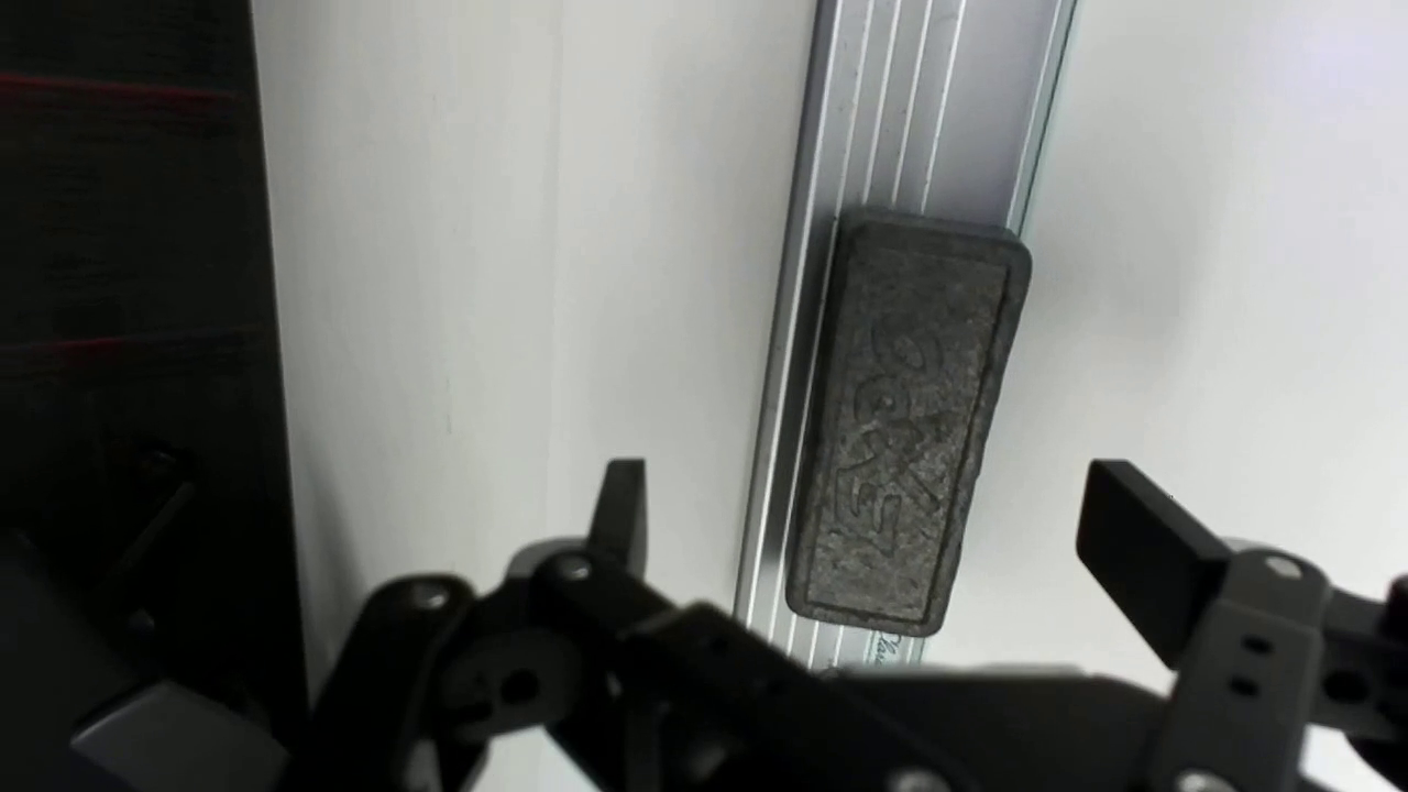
Query: Let's figure out how wide the dark grey block eraser is. (in inches)
Result: The dark grey block eraser: about 1.9 inches.
Query: What size is the dark grey block eraser along its longest edge in inches?
Result: Estimated 4.8 inches.
Query: camera to the dark grey block eraser distance pls
(in inches)
Result: The depth is 8.4 inches.
